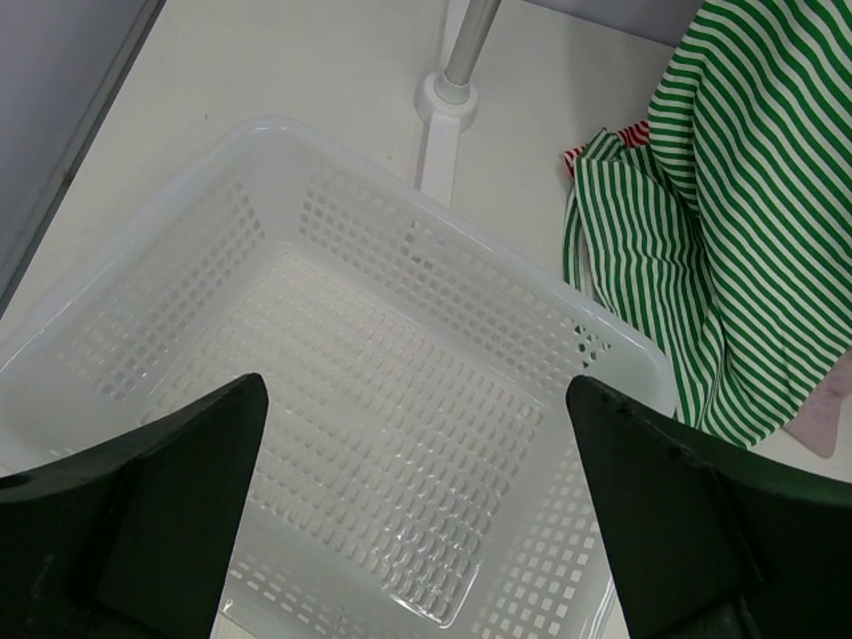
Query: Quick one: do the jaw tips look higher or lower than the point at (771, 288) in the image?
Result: In the image, the jaw tips appear lower than the point at (771, 288).
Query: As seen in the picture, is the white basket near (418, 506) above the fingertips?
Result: No.
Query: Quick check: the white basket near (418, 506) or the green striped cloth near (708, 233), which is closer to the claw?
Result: It's the white basket that's closer.
